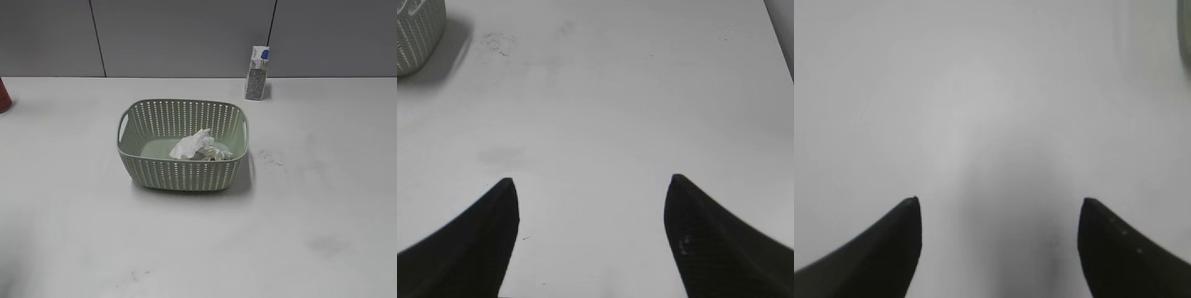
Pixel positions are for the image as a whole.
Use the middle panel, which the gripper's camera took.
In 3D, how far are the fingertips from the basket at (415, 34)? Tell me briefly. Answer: 361 millimetres in a straight line.
